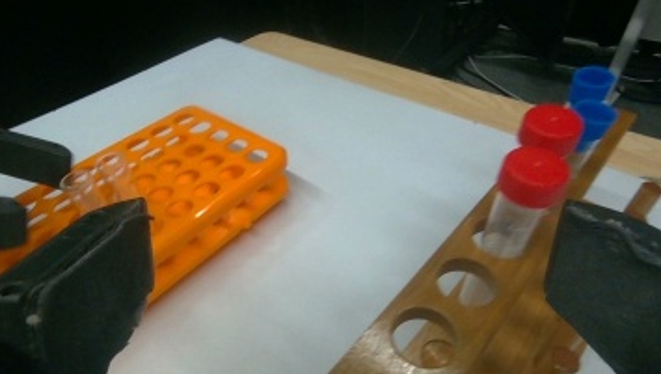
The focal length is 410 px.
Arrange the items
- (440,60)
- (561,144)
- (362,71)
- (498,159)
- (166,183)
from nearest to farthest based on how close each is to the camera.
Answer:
(561,144)
(166,183)
(498,159)
(362,71)
(440,60)

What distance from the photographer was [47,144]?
21.3cm

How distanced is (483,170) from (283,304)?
199mm

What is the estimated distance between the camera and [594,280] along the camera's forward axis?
7.6 cm

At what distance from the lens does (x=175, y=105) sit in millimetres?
453

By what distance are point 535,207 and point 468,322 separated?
47 millimetres

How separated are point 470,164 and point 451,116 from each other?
7.6cm

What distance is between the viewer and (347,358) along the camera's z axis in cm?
13.9

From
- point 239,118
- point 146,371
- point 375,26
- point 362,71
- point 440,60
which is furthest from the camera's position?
point 440,60

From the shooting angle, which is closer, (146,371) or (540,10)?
(146,371)

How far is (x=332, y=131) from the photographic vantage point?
0.397 m

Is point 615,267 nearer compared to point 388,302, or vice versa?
point 615,267

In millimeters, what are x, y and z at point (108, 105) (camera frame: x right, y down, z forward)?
(-261, -97, 462)

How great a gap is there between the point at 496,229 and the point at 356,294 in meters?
0.119

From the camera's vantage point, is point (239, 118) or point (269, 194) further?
point (239, 118)

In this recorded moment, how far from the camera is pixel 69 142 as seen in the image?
40.7cm

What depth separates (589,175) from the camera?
0.669 ft

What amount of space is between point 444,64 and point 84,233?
1.787m

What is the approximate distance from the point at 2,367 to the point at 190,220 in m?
0.198

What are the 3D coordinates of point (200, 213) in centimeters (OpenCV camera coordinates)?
(-8.2, 1.6, 25.0)

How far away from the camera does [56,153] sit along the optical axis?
0.211 m

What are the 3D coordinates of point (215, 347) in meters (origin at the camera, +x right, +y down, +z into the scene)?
(-0.068, 0.094, 0.233)

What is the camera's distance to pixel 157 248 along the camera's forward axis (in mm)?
231
